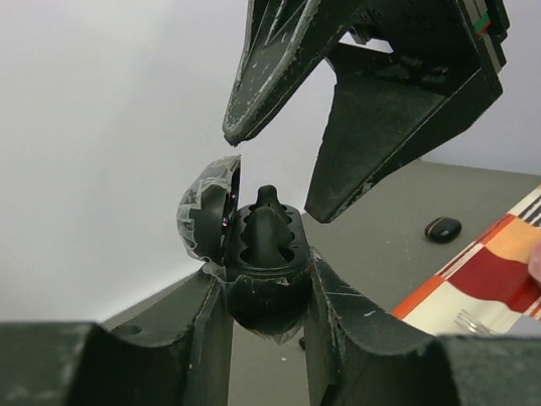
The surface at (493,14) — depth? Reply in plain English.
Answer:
Relative to the camera, the surface at (493,14) sits at a depth of 13.4 cm.
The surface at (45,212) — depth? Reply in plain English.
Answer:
Relative to the camera, the surface at (45,212) sits at a depth of 60.6 cm.
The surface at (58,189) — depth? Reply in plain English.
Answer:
Relative to the camera, the surface at (58,189) sits at a depth of 61.0 cm.
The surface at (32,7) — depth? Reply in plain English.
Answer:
Relative to the camera, the surface at (32,7) sits at a depth of 54.6 cm.
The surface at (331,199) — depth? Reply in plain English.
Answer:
Relative to the camera, the surface at (331,199) sits at a depth of 14.5 cm.
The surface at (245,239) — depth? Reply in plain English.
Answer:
Relative to the camera, the surface at (245,239) sits at a depth of 11.8 cm.
